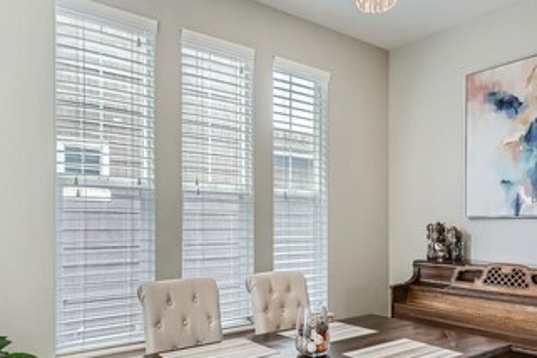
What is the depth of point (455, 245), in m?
3.46
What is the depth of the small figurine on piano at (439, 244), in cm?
350.2
